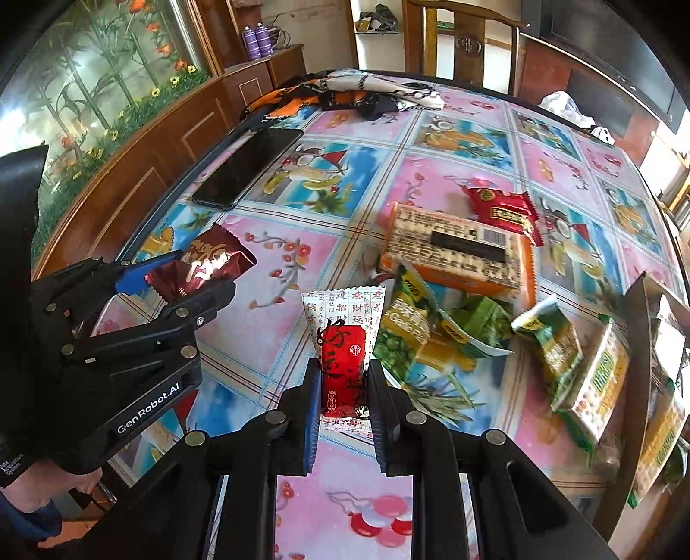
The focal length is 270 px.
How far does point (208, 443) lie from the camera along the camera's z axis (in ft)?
0.209

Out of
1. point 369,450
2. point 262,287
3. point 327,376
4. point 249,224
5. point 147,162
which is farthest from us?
point 147,162

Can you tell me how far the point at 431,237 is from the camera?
0.595 feet

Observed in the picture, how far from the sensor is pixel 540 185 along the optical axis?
22.4 centimetres

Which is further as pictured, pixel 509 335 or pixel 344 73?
pixel 344 73

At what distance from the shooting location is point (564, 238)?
0.189m

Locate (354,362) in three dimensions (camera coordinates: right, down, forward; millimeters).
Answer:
(6, 28, 110)

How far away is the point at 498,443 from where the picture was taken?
60 millimetres

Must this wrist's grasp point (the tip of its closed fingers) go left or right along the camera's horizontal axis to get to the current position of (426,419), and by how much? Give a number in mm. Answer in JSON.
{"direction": "right", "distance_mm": 26}

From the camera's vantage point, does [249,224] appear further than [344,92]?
No

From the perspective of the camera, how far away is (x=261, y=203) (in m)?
0.252

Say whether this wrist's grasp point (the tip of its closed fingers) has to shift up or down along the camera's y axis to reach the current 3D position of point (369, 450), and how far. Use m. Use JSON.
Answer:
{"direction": "down", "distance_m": 0.056}

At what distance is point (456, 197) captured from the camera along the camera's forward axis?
0.731ft

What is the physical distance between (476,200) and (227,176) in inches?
10.74

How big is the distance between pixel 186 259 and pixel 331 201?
14.9cm

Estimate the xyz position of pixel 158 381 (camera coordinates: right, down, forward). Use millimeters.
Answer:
(-66, 31, 75)

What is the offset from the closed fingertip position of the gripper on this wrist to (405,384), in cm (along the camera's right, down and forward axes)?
(4.0, 1.8, 2.7)

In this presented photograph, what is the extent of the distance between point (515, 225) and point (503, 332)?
0.101 m

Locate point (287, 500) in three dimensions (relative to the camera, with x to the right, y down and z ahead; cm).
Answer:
(-3.3, 12.9, 12.9)

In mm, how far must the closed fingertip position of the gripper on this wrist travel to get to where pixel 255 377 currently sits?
75

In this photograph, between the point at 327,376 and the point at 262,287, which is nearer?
the point at 327,376

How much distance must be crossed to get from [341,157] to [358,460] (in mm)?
290

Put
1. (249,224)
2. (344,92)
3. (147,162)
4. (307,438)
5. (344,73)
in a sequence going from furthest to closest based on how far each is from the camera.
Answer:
(147,162) → (344,73) → (344,92) → (249,224) → (307,438)

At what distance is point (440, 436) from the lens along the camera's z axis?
0.067 meters

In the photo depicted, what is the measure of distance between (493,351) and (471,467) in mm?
87

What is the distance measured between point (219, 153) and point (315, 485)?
1.368 feet

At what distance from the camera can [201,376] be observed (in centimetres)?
9.6
